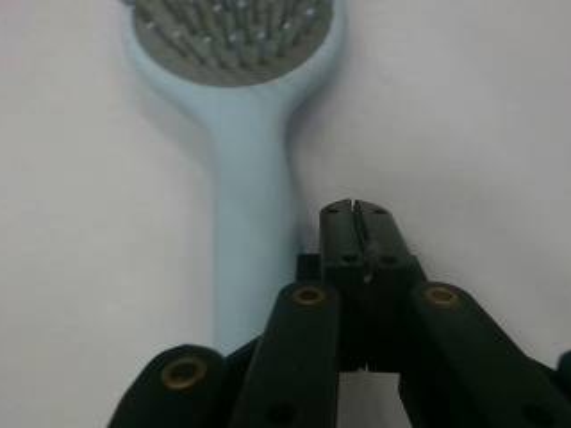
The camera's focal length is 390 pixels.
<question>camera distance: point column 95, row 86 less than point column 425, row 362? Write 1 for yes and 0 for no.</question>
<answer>0</answer>
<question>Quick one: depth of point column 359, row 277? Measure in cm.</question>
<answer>7.6</answer>
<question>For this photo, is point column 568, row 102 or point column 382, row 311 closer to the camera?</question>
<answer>point column 382, row 311</answer>
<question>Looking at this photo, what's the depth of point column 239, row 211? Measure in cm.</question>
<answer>9.6</answer>
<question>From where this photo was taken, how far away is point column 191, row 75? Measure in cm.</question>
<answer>11.8</answer>
